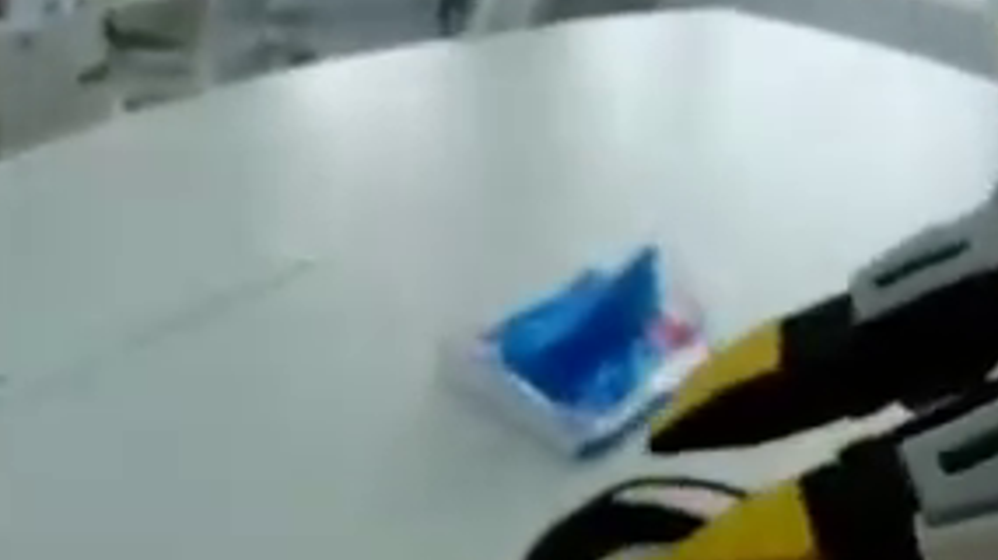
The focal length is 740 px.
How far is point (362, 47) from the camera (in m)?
2.480
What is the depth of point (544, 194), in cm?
61.6
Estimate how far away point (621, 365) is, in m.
0.399
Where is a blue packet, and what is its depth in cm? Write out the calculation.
Position in the image: (583, 341)
Opposite edges: (546, 295), (636, 429)
Apparent span = sqrt((636 - 546)^2 + (429 - 295)^2) = 161 px
Real span ≈ 8.6 cm
Distance from the camera = focal length * real span / apparent span = 740 * 8.6 / 161 = 39.5 cm
